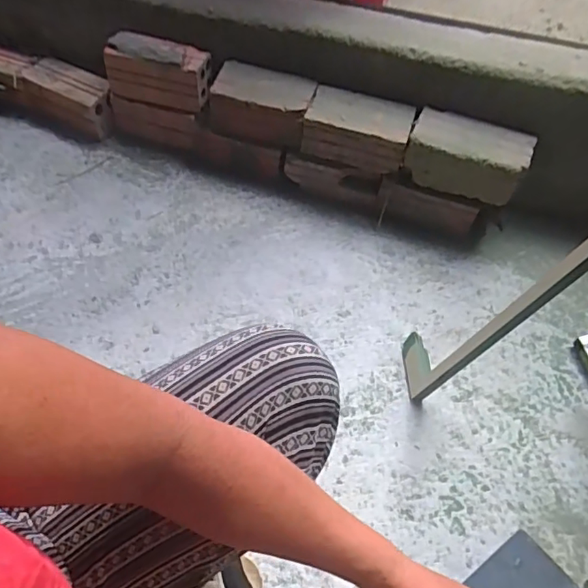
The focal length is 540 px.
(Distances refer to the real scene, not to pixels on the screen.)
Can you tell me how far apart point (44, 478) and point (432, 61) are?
873 millimetres

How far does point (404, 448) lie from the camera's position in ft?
2.40

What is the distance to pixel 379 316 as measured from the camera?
871mm

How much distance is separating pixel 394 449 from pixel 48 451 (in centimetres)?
57.9

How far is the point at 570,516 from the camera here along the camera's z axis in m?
0.68

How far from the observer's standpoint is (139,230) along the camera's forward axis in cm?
95.5

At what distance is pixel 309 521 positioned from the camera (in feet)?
1.14

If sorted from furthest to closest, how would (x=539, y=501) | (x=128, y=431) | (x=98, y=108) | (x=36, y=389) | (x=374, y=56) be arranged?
(x=98, y=108), (x=374, y=56), (x=539, y=501), (x=128, y=431), (x=36, y=389)

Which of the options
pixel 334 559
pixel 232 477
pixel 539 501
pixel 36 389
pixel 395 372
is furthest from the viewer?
pixel 395 372

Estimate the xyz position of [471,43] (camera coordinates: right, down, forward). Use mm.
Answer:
(273, -378, 909)

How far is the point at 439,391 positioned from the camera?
0.79 m

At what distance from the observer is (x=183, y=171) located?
3.406ft

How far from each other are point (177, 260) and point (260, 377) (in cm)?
56.6

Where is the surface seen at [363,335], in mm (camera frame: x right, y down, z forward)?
(107, 72, 847)

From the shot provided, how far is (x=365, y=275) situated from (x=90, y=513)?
64.1 centimetres

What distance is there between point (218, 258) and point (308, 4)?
17.38 inches

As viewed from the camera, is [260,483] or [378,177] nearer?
[260,483]

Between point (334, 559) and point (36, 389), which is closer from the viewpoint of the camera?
point (36, 389)

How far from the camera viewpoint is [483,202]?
3.035 ft

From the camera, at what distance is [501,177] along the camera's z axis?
0.88 meters

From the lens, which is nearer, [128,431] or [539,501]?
[128,431]

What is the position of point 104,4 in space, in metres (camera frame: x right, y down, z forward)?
(-0.336, -0.498, 1.012)

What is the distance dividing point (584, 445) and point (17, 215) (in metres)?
0.98
